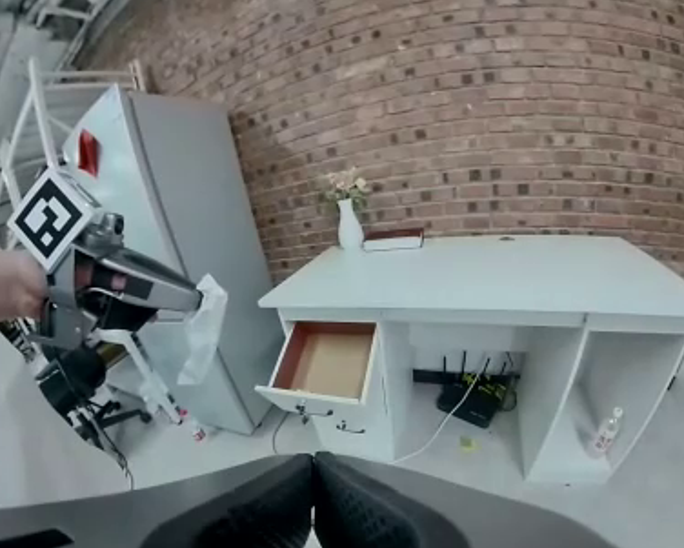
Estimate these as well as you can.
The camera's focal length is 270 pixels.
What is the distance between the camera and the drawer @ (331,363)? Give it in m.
0.912 m, roughly.
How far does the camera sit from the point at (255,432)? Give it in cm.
The depth is 127.8 cm.
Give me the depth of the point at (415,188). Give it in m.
Close to 1.200 m.
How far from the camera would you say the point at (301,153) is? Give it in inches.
About 51.0 in from the camera.
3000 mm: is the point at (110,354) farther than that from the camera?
No.
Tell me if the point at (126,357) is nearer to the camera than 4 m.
Yes.
